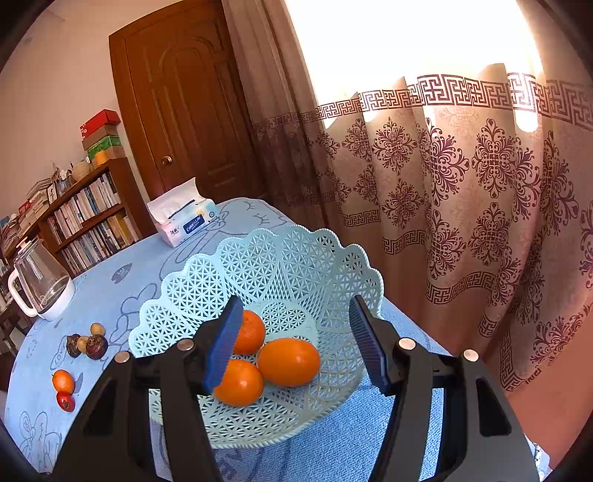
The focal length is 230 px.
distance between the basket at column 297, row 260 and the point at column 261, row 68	99.2 cm
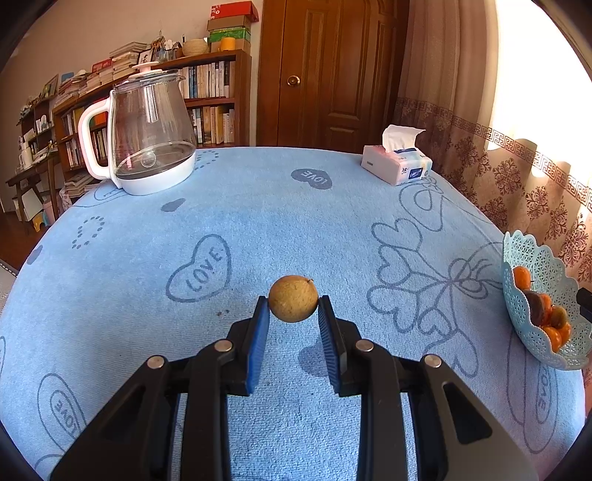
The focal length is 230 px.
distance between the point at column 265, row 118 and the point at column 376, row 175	106.2 cm
